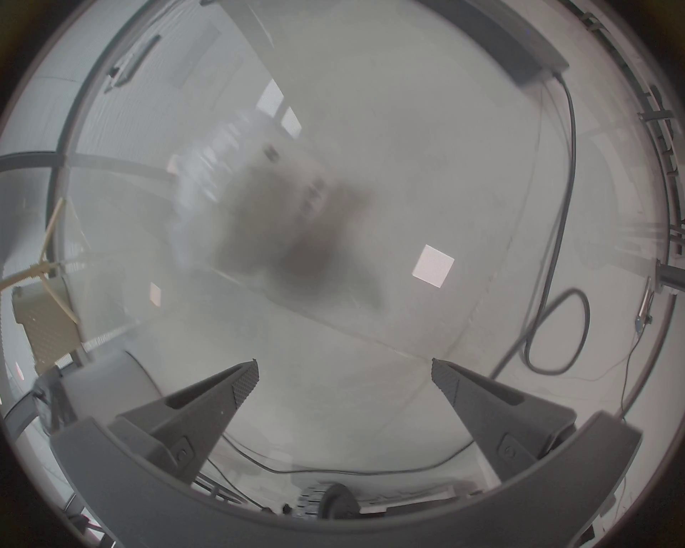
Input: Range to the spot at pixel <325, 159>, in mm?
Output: Estimated at 128 mm.
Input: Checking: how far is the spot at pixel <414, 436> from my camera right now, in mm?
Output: 184 mm or so.
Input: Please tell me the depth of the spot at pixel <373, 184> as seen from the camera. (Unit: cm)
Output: Roughly 12.9 cm.
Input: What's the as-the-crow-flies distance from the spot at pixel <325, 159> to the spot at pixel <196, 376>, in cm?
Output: I'd say 30.9 cm.
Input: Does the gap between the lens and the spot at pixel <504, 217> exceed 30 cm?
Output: no
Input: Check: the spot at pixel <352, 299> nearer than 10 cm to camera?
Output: no
